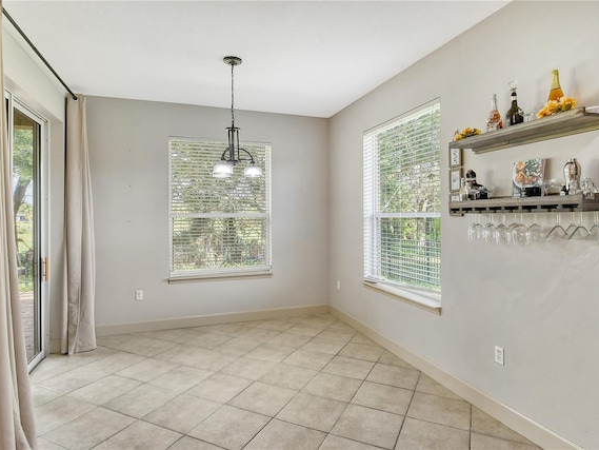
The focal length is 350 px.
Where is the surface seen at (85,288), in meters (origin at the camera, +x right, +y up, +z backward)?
(-2.19, -0.65, -3.54)

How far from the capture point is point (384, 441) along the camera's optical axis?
85.1 inches

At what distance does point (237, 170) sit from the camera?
4508mm

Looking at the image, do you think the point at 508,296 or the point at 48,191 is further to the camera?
the point at 48,191

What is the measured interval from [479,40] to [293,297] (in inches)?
137

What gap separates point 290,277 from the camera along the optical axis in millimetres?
4748

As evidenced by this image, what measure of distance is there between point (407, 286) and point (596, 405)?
1.70 meters

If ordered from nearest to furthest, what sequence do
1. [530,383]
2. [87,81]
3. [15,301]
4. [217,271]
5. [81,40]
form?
[15,301] → [530,383] → [81,40] → [87,81] → [217,271]

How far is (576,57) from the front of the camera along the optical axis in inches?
75.9

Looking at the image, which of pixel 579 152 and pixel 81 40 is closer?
pixel 579 152

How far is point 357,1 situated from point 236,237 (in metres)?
3.02

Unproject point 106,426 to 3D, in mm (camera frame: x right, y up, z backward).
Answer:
(-1264, -1318, -2271)

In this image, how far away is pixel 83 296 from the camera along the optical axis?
139 inches

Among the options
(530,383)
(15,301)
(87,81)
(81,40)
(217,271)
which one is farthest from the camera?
(217,271)

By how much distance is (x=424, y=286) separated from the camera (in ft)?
10.5

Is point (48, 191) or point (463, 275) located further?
point (48, 191)

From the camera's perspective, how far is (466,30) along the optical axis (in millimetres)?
2609

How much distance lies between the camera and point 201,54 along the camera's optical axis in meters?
2.91

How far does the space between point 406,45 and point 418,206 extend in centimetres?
135

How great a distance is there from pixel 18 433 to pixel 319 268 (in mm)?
3648

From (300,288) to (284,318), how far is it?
1.51 feet

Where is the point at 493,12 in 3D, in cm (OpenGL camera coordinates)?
(129, 142, -238)

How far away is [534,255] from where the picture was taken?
216 centimetres
